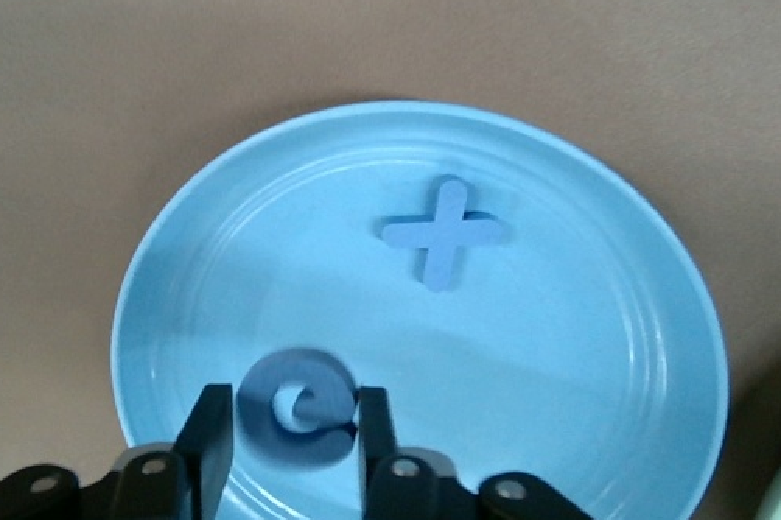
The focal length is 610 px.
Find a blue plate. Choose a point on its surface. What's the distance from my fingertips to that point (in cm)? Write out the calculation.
Where the fingertips would meet: at (293, 438), depth ≈ 16.4 cm
Blue plate: at (542, 343), depth ≈ 20.4 cm
Ahead = object depth − fingertip depth = 20.4 − 16.4 = 4.0 cm
Right of the fingertips ≈ 8.2 cm
Down from the fingertips ≈ -1.7 cm
Total distance = √(ahead² + right² + down²) = √(4.0² + 8.2² + (-1.7)²) = 9.3 cm
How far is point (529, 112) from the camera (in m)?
0.189
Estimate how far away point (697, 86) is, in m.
0.180
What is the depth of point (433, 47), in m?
0.189
